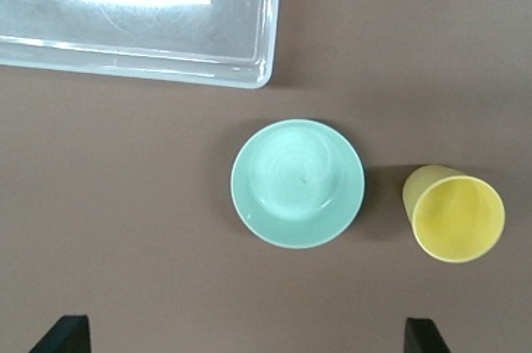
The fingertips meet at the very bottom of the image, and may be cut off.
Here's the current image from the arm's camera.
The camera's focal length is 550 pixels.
Going 24 centimetres along the direction the fingers point: short of the cup at (455, 210) still?
Answer:
Yes.
How far should you strafe to line up with the cup at (455, 210) in centimeters? Roughly is fine. Count right as positive.
Answer:
17
